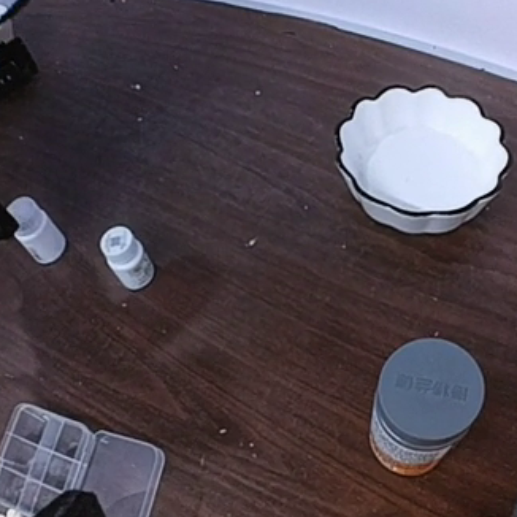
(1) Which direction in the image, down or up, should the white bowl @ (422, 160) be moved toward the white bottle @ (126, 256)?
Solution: down
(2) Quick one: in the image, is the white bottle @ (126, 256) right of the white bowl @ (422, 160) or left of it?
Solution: left
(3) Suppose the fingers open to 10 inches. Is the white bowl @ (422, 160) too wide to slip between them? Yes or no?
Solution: No
